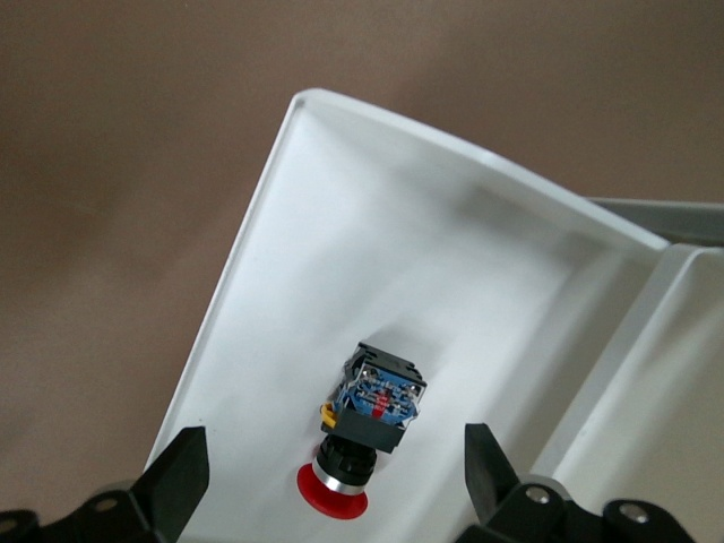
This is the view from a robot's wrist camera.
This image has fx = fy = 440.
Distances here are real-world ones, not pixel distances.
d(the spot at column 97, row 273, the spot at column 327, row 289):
9.3 inches
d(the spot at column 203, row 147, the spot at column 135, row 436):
10.3 inches
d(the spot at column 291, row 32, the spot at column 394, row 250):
8.3 inches
